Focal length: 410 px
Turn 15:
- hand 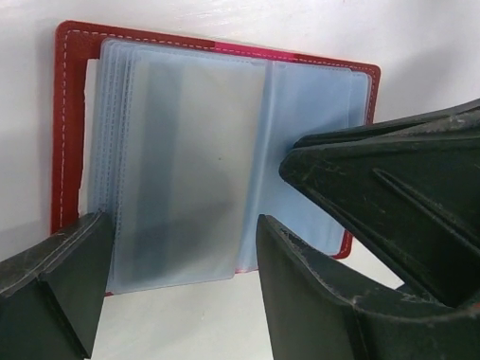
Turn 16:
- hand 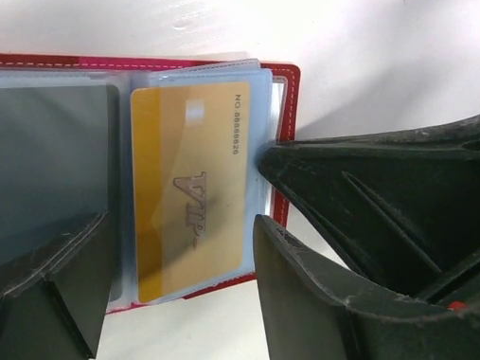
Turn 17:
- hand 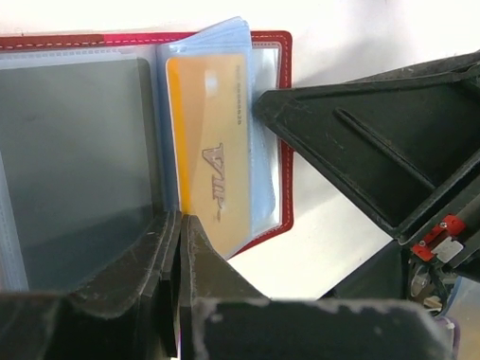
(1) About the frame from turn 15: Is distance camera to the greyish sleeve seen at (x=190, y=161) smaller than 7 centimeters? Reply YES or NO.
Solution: NO
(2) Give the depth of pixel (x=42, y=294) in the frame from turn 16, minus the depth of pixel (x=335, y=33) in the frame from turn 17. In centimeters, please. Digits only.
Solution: -15.0
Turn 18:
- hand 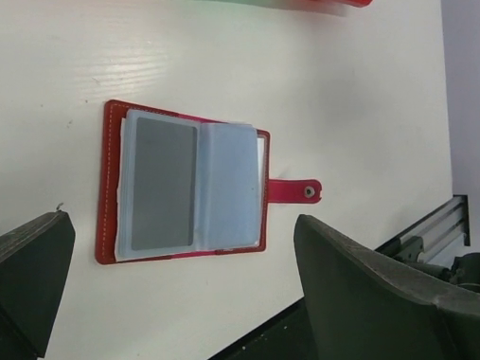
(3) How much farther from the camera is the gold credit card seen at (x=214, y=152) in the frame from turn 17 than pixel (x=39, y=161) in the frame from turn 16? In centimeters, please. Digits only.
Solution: 4.2
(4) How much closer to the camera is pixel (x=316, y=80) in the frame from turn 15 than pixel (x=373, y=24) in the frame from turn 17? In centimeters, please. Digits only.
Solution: 6.4
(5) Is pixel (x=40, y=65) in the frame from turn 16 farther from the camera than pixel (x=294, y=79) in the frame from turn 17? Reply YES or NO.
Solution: NO
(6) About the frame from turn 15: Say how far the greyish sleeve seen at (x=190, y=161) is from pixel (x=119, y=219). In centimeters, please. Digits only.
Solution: 3.5
